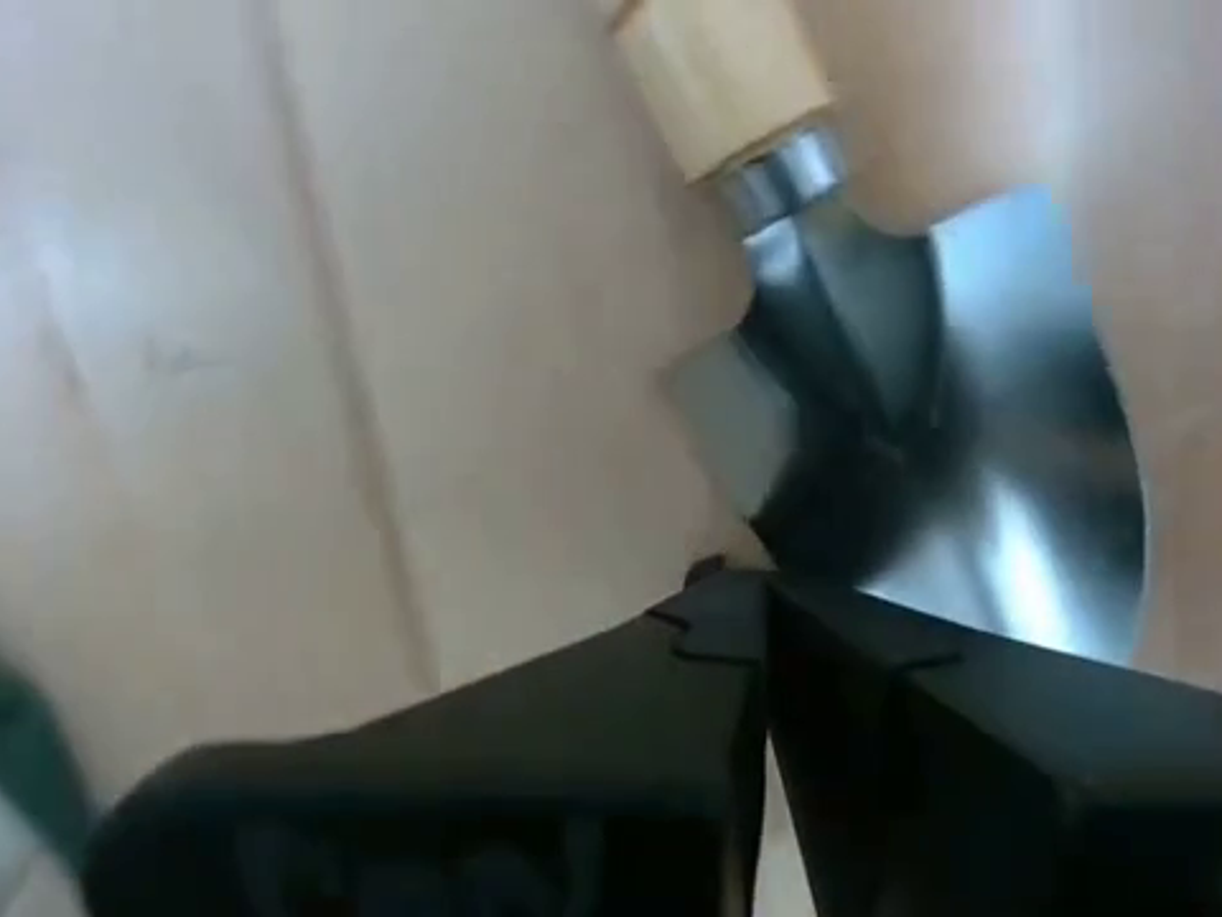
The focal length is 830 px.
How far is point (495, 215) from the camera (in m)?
0.093
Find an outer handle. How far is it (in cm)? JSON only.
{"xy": [721, 54], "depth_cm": 8.1}
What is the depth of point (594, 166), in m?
0.090
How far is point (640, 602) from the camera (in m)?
0.105
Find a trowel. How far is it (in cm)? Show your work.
Pixel: (902, 408)
Edges: (680, 362), (1087, 298)
Size in pixels = √((1087 − 680)² + (362 − 298)²) = 412 px
Physical size ≈ 4.4 cm
Depth = focal length × physical size / size in pixels = 830 × 4.4 / 412 = 8.9 cm
